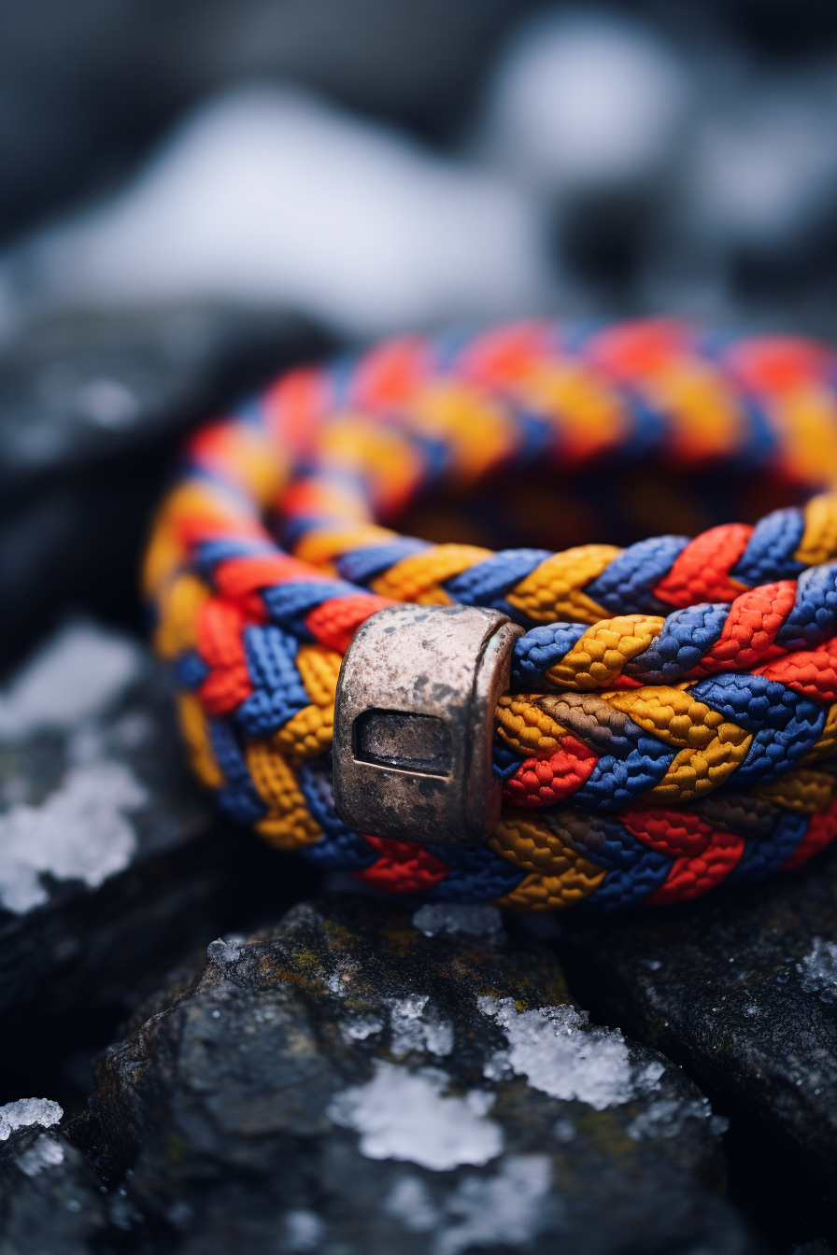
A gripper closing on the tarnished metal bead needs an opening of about 1.0 centimetres.
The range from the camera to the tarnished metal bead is 7.9 centimetres.
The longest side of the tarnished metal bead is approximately 1.4 centimetres.
